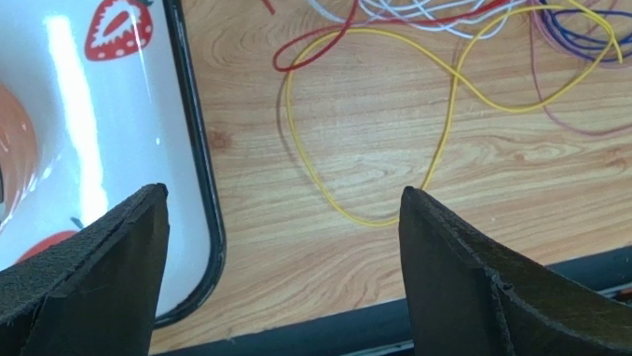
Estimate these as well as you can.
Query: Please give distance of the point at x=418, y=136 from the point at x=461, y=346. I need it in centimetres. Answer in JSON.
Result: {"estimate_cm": 26.7}
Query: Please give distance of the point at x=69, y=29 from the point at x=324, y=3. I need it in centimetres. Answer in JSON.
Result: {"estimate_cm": 13.5}
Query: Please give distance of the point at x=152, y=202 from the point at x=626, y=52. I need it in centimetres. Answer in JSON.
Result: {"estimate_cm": 35.4}
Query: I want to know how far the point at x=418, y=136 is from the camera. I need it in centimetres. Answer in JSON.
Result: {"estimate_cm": 35.9}
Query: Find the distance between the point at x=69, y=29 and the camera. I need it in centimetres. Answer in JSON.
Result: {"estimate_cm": 29.2}
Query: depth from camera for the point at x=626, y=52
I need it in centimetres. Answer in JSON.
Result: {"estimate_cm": 38.3}
